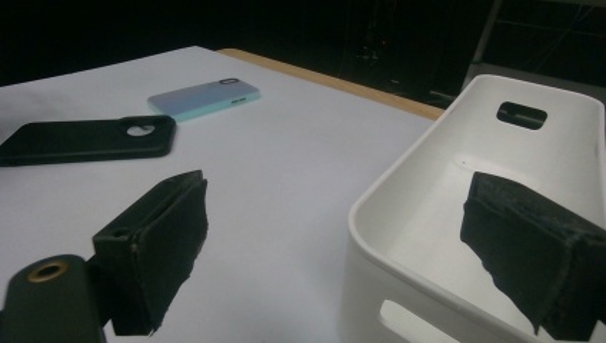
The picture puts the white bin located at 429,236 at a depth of 25 cm.
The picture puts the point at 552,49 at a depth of 145 cm.
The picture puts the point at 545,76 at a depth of 138 cm.
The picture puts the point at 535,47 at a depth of 149 cm.
